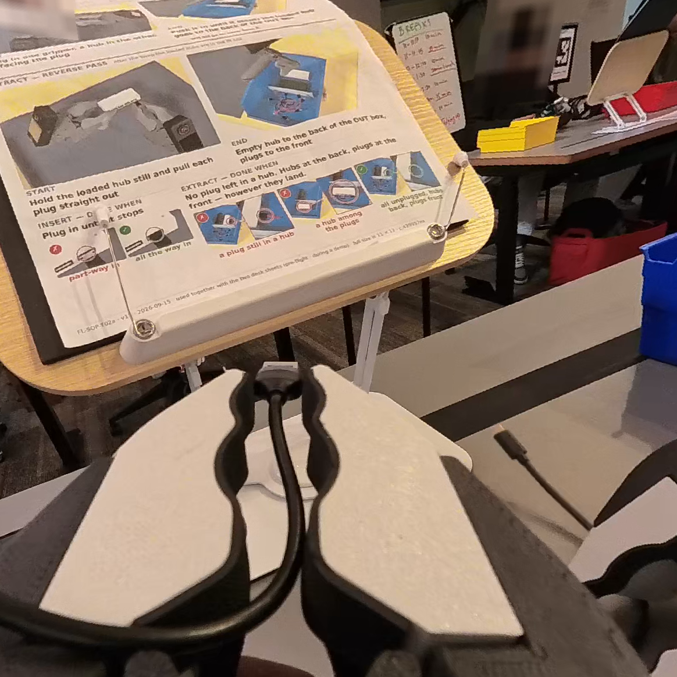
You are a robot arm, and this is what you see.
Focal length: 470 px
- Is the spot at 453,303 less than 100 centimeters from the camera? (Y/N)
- N
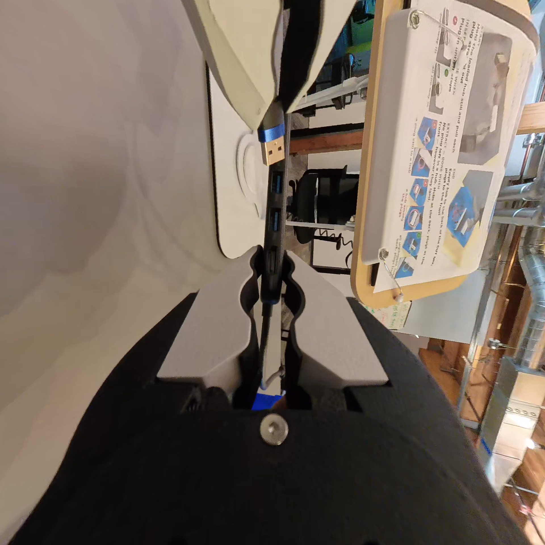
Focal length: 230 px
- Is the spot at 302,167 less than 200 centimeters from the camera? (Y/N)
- N
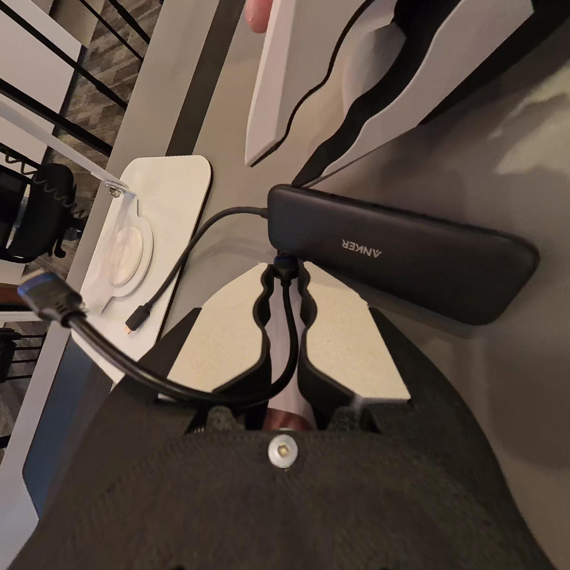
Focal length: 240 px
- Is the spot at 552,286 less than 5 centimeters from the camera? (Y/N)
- N
